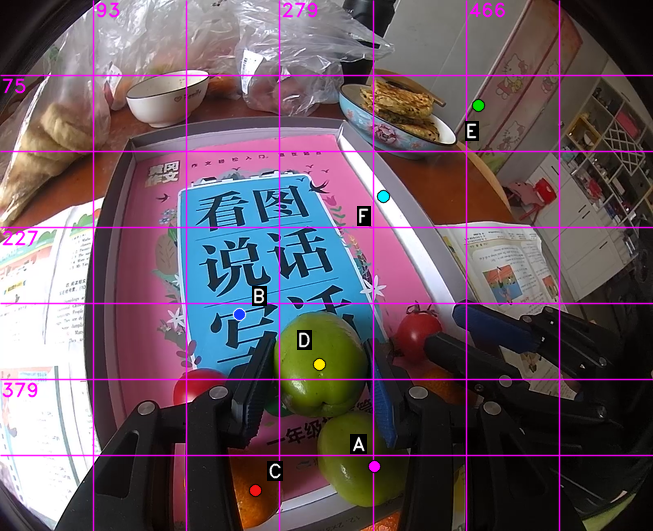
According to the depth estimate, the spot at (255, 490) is 7 centimetres from the camera.
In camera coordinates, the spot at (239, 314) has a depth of 14 centimetres.
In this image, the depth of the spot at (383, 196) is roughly 21 centimetres.
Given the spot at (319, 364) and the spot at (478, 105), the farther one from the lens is the spot at (478, 105).
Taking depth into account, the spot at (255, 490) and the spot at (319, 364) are 6 centimetres apart.
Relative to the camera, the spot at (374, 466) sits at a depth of 8 centimetres.
